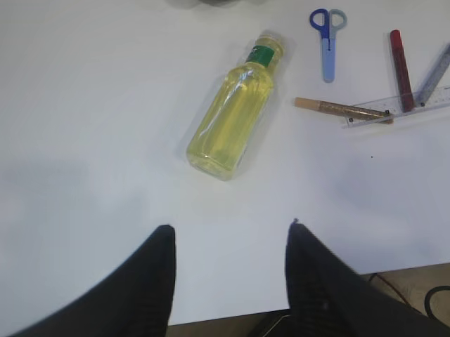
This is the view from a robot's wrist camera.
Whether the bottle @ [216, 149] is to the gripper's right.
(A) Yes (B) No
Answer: B
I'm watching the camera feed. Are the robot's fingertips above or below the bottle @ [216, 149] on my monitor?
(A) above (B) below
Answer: B
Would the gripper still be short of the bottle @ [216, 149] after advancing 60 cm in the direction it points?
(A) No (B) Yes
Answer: A
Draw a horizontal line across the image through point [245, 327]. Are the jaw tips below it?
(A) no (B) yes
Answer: A
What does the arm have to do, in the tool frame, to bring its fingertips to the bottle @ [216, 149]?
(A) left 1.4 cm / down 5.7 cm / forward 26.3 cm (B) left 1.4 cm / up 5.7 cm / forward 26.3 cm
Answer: A
